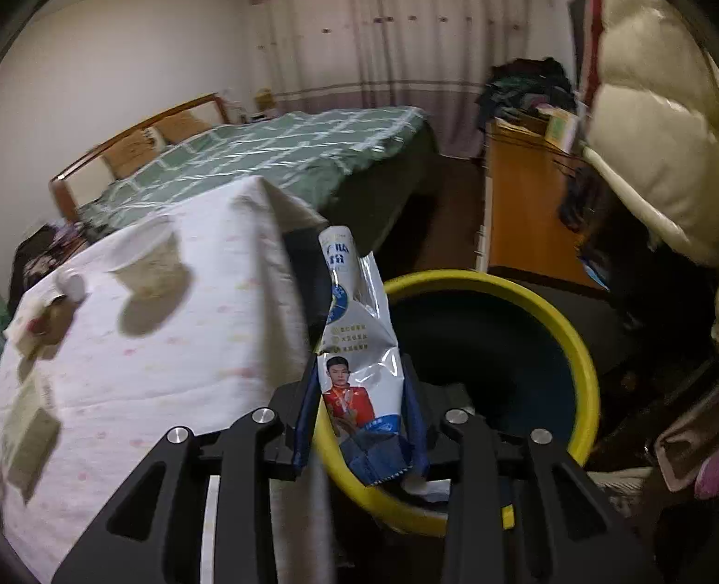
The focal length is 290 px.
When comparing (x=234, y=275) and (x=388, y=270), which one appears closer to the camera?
(x=234, y=275)

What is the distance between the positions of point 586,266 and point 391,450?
1.818 feet

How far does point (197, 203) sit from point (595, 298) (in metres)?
0.670

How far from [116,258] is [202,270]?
0.117 metres

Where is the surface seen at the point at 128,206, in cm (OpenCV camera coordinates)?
(-125.0, -46.3, 111.5)

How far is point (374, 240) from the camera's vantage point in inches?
44.29

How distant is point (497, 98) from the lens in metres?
1.417

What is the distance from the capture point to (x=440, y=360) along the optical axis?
313 mm

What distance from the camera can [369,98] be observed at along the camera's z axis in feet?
7.680

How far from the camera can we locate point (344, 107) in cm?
249.0

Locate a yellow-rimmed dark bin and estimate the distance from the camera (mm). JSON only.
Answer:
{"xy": [546, 313], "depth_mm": 222}

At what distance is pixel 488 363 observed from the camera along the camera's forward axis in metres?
0.293

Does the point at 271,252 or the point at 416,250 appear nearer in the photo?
the point at 271,252

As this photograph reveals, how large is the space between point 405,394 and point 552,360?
0.206 meters

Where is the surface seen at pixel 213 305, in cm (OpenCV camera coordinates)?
(-11.6, 1.1, 20.4)

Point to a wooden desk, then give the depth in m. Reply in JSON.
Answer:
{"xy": [523, 197], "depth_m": 0.637}

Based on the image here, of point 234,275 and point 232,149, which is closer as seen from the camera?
point 234,275

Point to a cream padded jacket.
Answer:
(657,128)

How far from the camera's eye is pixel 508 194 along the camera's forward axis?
2.149 feet

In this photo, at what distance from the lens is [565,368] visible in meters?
0.198
